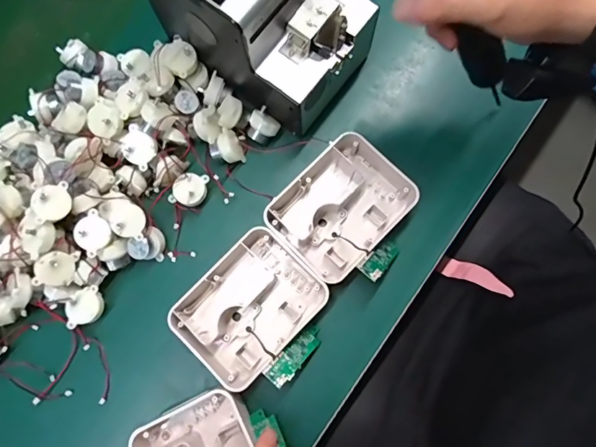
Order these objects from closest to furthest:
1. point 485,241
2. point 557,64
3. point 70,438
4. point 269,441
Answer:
1. point 557,64
2. point 269,441
3. point 70,438
4. point 485,241

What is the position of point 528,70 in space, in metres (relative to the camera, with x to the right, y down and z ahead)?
(0.179, -0.119, 0.332)

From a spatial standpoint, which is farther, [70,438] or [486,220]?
[486,220]

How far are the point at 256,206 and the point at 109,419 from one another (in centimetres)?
25.3

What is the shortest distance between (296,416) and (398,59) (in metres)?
0.393

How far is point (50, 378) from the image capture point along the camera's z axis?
0.420 m

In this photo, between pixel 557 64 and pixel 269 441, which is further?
pixel 269 441

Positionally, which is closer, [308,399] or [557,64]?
[557,64]

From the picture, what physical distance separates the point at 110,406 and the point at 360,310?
27.1cm

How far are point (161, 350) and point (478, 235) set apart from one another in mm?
417

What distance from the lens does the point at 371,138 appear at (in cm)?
48.3

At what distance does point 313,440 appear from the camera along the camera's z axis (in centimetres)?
41.0

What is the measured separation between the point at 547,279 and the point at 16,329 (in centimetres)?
58.6

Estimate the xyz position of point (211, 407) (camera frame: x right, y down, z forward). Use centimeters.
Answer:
(-8.3, 17.6, 40.8)

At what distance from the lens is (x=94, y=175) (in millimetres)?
436

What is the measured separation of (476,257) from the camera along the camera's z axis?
548mm

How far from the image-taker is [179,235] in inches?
17.47

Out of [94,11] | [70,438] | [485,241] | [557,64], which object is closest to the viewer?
[557,64]

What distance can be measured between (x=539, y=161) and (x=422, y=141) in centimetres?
65.0

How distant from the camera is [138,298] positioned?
0.435 metres

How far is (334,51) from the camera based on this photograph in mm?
397

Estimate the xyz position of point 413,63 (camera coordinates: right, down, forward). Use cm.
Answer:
(12.7, -17.6, 47.0)

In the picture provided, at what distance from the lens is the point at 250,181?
461 millimetres
